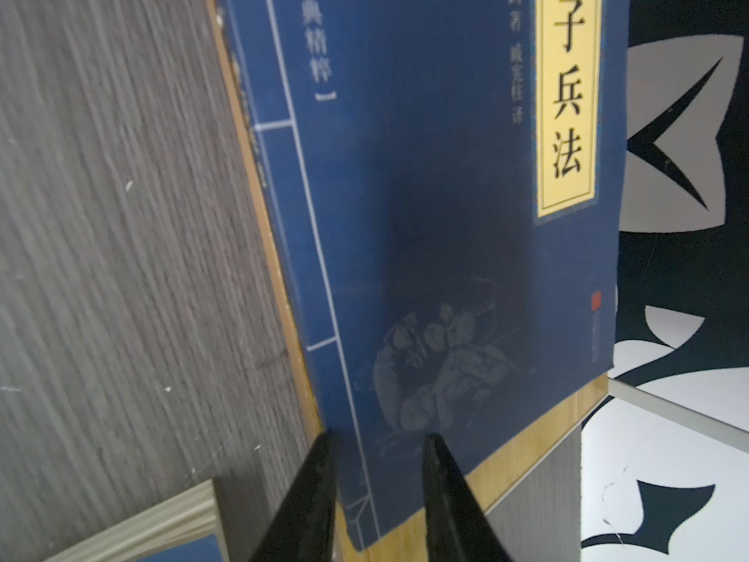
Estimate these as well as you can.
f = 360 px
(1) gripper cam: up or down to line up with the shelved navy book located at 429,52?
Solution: Up
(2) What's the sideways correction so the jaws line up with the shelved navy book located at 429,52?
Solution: 13mm right
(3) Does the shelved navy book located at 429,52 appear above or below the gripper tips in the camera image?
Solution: Above
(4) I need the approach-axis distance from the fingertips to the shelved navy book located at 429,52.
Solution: ~39mm
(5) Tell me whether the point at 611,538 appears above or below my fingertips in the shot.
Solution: Below
